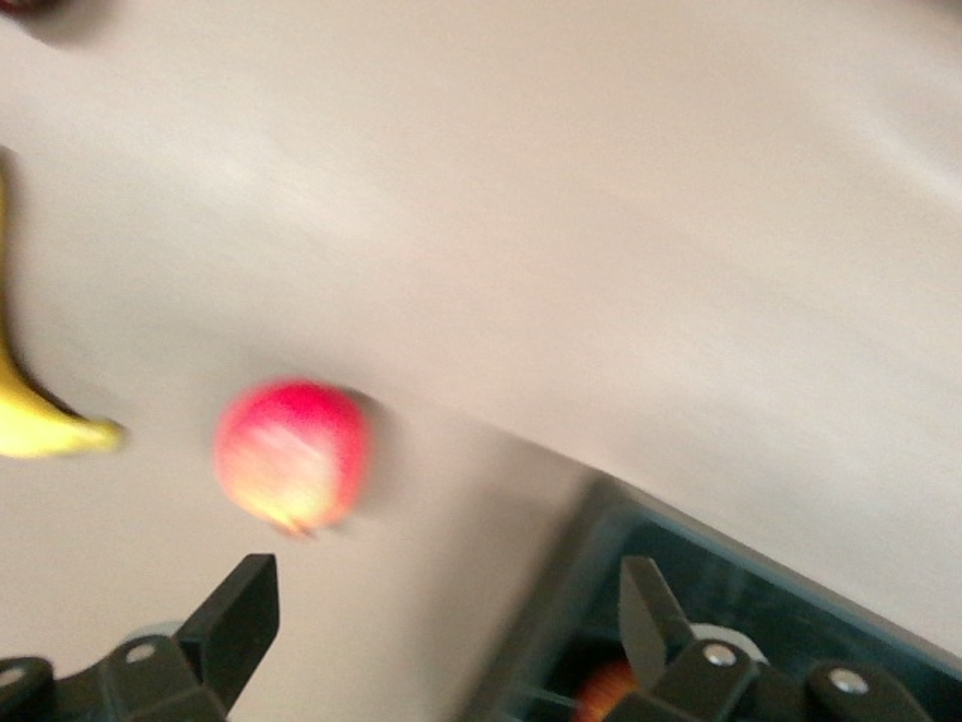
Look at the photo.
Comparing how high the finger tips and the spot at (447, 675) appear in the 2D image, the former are higher.
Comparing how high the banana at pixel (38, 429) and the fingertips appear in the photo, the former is higher.
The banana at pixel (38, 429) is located 309 millimeters from the end effector's fingertips.
